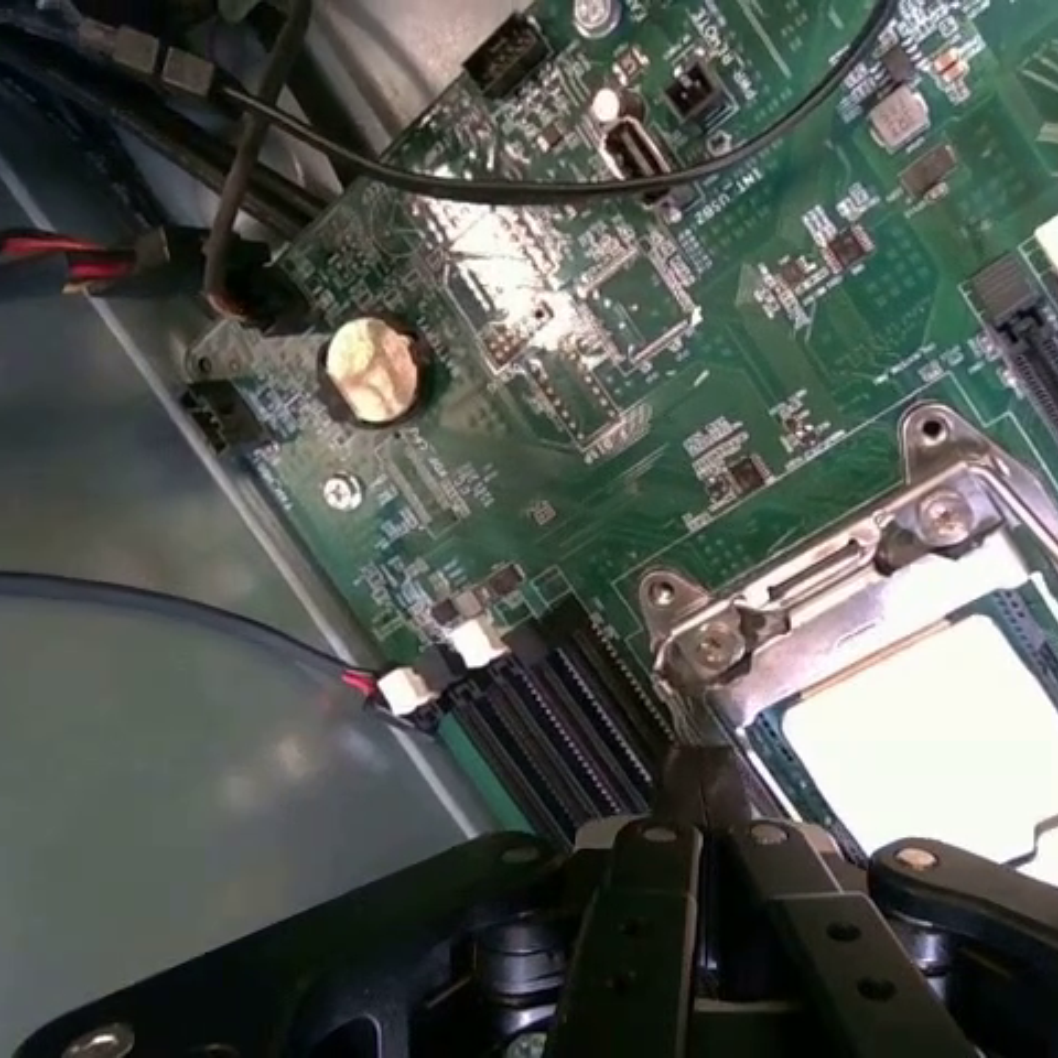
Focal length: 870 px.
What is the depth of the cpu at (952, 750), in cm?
15.2
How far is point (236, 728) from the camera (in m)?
0.15
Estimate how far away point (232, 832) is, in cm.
14.2
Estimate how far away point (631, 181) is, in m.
0.13
